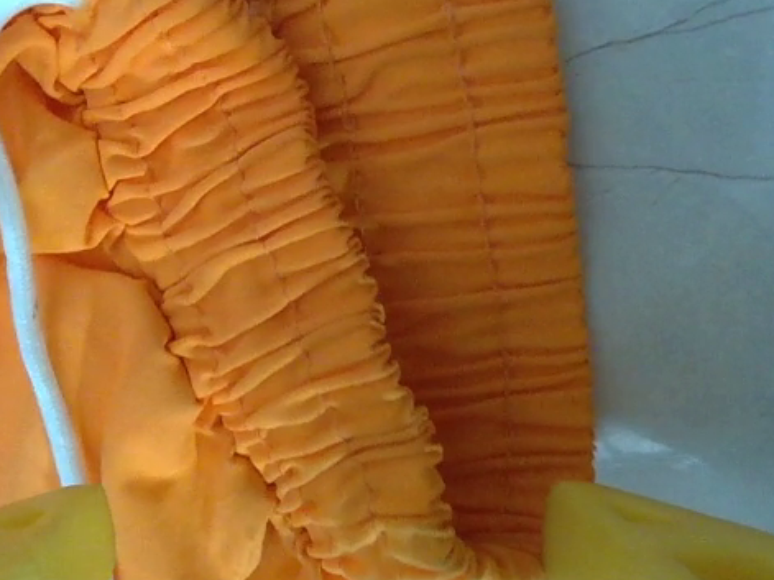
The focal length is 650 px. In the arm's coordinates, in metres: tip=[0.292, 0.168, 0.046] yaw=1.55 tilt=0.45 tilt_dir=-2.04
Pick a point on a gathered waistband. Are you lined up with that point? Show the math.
Gathered waistband: pixel (290, 306)
Spot straight below the gripper: (344, 489)
Gap right in the picture ≈ -0.010 m
Gap up in the picture ≈ 0.027 m
Picture right, in the arm's axes = (cos(yaw), sin(yaw)) = (cos(1.55), sin(1.55)) = (0.021, 1.000)
Picture up, in the arm's axes = (-sin(yaw), cos(yaw)) = (-1.000, 0.021)
Move = gap right × picture right + gap up × picture up = -0.010 × (0.021, 1.000) + 0.027 × (-1.000, 0.021) = (-0.027, -0.009) m
New position = tip + move = (0.292, 0.168) + (-0.027, -0.009) = (0.265, 0.159) m
Length of the move = √((-0.027)² + (-0.009)²) = 0.028 m
Lined up (within 0.02 m)? 0.028 ≥ 0.02, so no
